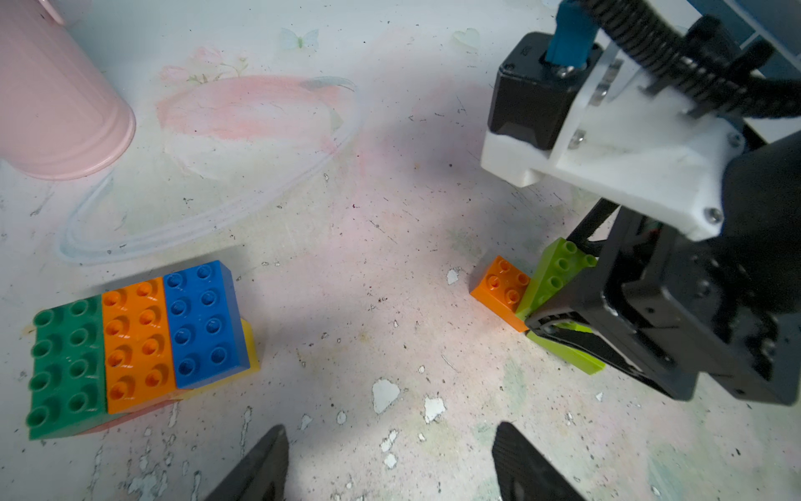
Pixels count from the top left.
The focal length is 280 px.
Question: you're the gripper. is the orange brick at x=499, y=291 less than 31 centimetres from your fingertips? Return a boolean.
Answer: true

